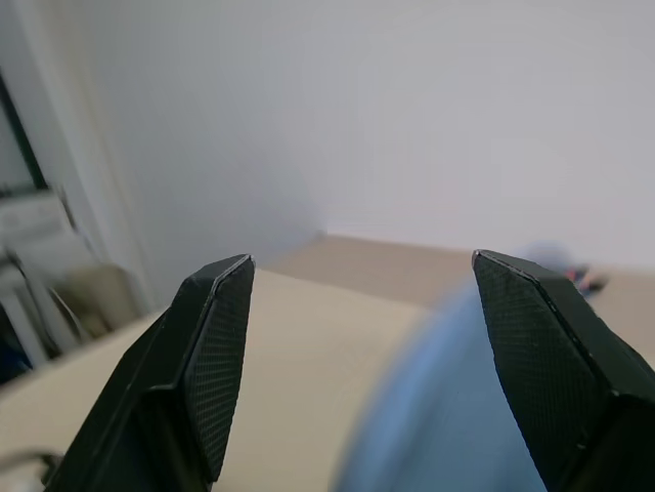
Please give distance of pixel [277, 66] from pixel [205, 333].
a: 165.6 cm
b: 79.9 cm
b
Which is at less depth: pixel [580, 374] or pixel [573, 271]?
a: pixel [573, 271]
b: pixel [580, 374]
b
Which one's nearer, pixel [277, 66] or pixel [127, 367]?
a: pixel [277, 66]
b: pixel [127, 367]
b
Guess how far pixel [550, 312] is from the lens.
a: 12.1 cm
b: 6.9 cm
b
